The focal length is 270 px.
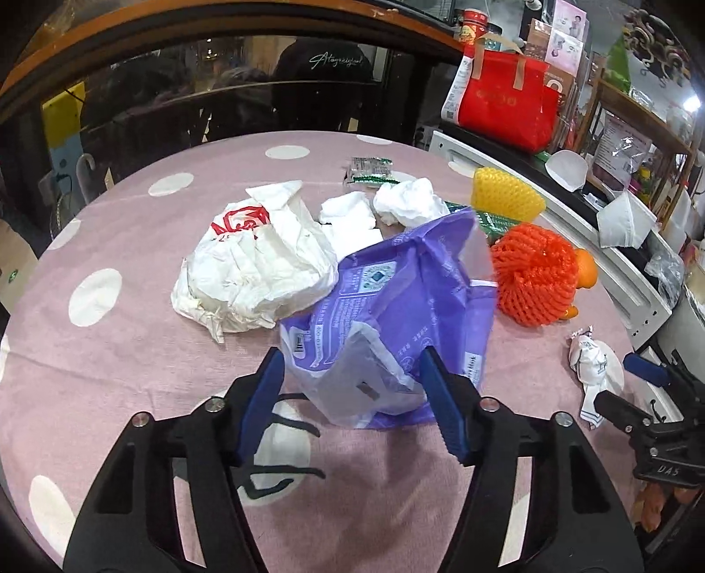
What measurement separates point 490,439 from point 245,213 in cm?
20.3

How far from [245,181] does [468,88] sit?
611 millimetres

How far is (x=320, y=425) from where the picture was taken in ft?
0.434

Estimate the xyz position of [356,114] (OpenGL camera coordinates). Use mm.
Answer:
(13, 835, -1140)

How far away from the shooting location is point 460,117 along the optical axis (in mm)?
569

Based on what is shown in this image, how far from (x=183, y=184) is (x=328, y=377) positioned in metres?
0.335

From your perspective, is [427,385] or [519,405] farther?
[519,405]

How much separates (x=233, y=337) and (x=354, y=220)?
0.142m

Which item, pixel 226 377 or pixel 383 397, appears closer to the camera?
pixel 383 397

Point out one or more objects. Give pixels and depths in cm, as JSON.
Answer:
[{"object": "crumpled purple plastic bag", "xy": [397, 309], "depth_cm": 11.7}, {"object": "pink dotted tablecloth", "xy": [132, 353], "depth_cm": 13.6}]

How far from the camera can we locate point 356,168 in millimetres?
312

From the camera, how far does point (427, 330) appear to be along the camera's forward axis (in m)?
0.128

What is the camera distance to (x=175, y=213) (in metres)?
0.245

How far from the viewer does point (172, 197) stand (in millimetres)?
269

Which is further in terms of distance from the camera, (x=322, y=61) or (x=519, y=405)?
(x=322, y=61)

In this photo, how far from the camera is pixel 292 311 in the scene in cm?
14.2

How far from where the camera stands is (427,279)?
132 mm

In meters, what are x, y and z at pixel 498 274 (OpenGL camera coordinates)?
(0.114, 0.009, -0.193)
